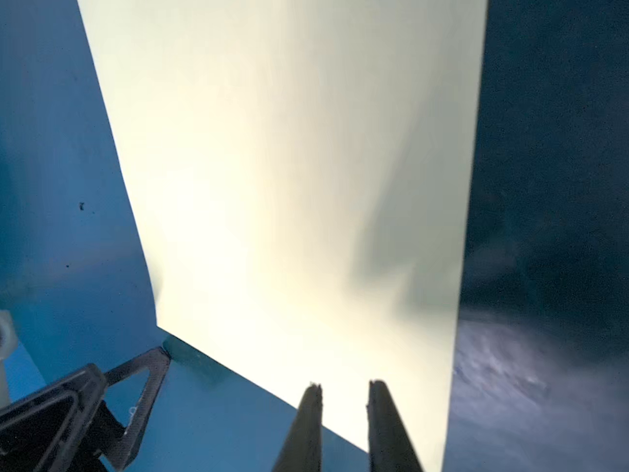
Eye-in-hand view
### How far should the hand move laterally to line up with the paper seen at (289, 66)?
Left by 1.3 centimeters.

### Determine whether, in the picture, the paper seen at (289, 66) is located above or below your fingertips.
Above.

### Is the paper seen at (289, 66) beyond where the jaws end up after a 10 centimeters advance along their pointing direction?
No.

